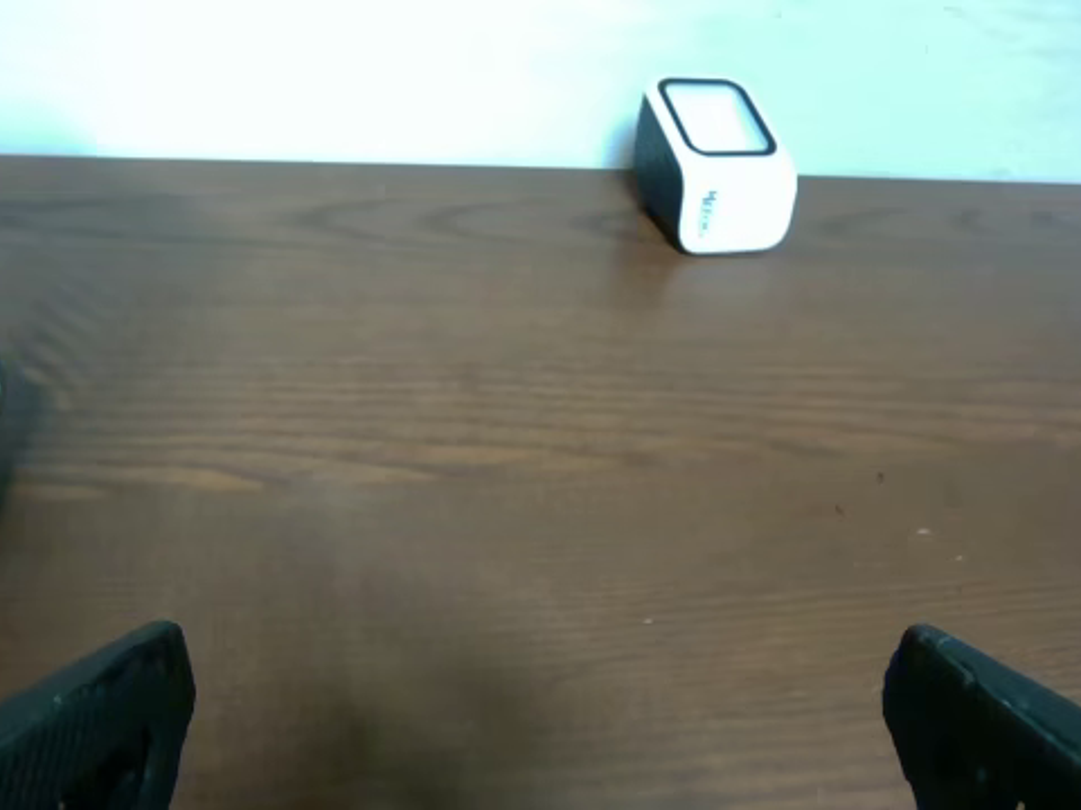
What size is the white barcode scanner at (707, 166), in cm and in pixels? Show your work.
True size ≈ 11.4 cm
Opposite edges: (636, 166), (793, 166)
Apparent size = 793 - 636 = 157 px
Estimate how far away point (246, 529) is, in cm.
29.4
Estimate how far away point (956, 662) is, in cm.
8.1
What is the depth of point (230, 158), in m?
0.560
